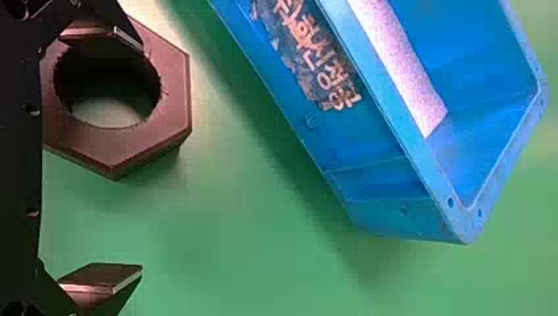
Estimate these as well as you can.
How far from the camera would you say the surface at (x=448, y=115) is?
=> It's roughly 0.359 meters from the lens.
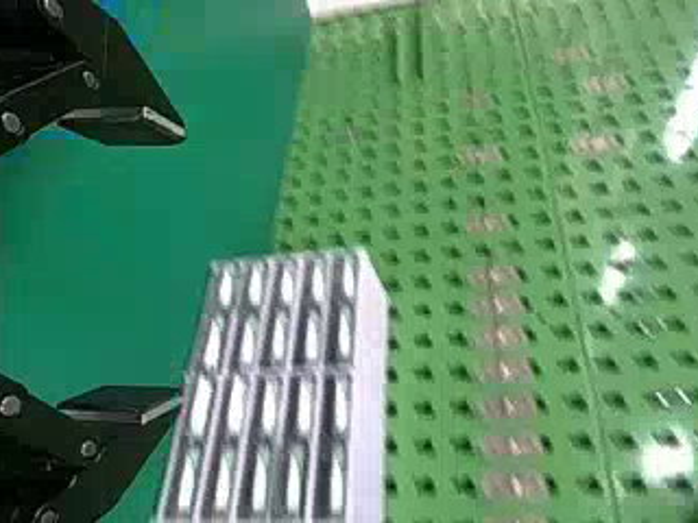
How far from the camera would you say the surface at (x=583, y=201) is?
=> It's roughly 0.739 meters from the lens.
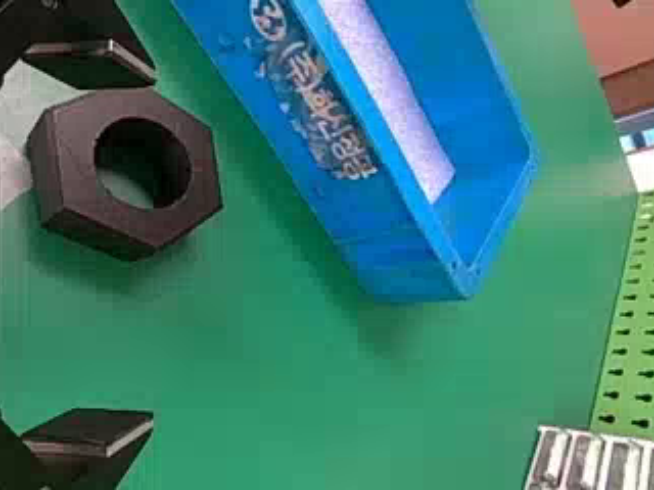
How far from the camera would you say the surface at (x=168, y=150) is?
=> It's roughly 0.278 meters from the lens.
